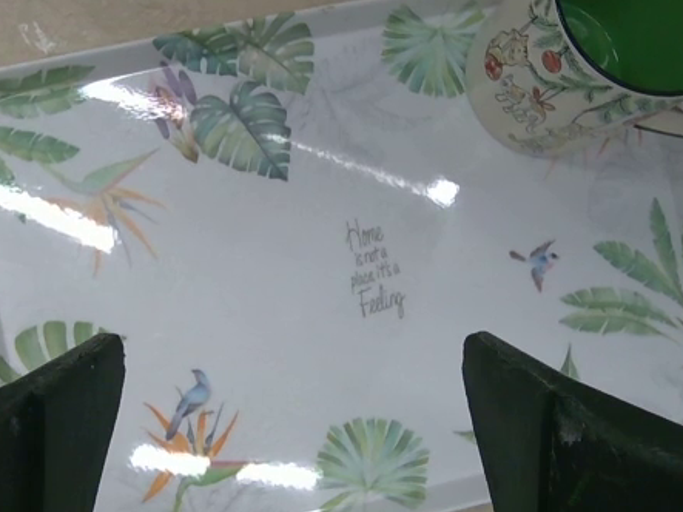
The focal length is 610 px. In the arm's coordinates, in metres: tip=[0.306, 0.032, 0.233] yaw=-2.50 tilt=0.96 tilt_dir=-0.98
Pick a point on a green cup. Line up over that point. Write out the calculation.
Green cup: at (635, 16)
Where the gripper would land: (271, 328)
Gap right in the image ≈ 0.207 m
Gap up in the image ≈ 0.176 m
Image right, in the arm's axes = (cos(yaw), sin(yaw)) = (cos(-2.50), sin(-2.50)) = (-0.801, -0.598)
Image up, in the arm's axes = (-sin(yaw), cos(yaw)) = (0.598, -0.801)
Move = gap right × image right + gap up × image up = 0.207 × (-0.801, -0.598) + 0.176 × (0.598, -0.801) = (-0.061, -0.265) m
Target = tip + move = (0.306, 0.032) + (-0.061, -0.265) = (0.245, -0.233) m
Length of the move = √((-0.061)² + (-0.265)²) = 0.272 m
Lined up to begin with (within 0.02 m)? 0.272 ≥ 0.02, so no
